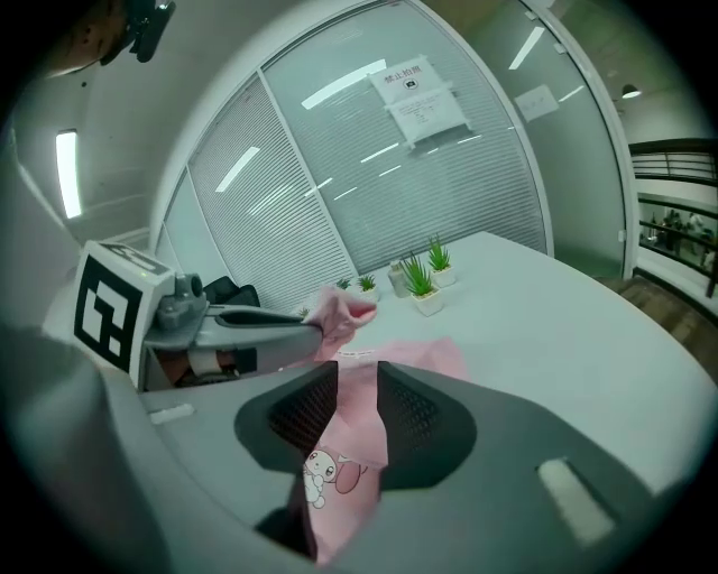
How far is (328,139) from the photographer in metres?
0.74

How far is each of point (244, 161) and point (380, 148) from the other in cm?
92.8

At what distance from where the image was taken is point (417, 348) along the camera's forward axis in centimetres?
25.9

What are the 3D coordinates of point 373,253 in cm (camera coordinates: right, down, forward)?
(7.6, -14.5, 92.7)

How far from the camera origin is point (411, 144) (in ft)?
2.15

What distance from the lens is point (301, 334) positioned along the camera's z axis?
5.04 inches

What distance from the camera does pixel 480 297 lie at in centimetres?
29.8

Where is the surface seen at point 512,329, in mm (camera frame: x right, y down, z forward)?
(226, 72, 195)

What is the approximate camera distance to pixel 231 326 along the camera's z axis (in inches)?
4.18

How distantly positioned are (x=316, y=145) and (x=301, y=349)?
103.6 cm

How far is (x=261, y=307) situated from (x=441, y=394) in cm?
157.7

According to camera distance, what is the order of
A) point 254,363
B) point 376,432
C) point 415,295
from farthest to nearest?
1. point 415,295
2. point 376,432
3. point 254,363

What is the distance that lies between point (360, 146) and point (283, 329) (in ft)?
3.07

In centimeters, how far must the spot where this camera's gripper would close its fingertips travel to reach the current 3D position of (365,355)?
21.9

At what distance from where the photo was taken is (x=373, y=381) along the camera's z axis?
22.7 centimetres

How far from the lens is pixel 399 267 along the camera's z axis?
1.495 feet

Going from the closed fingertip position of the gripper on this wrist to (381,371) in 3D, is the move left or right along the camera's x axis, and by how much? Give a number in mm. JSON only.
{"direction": "right", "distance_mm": 21}

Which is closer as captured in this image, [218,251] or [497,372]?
[497,372]

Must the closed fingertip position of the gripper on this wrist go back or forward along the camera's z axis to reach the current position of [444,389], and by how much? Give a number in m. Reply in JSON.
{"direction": "back", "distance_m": 0.042}

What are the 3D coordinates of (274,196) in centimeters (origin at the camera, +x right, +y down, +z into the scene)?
(-53.0, -52.2, 93.5)

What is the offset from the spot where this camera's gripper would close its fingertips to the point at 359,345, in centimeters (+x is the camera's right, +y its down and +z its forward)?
(0.8, 8.8, 24.2)

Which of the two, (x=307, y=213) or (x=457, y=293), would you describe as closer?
(x=457, y=293)

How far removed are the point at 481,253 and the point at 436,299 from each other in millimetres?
301

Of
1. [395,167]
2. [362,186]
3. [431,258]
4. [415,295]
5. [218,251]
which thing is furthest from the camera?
[218,251]

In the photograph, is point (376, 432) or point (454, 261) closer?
point (376, 432)

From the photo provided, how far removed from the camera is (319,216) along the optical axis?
3.010ft

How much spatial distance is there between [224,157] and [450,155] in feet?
4.95
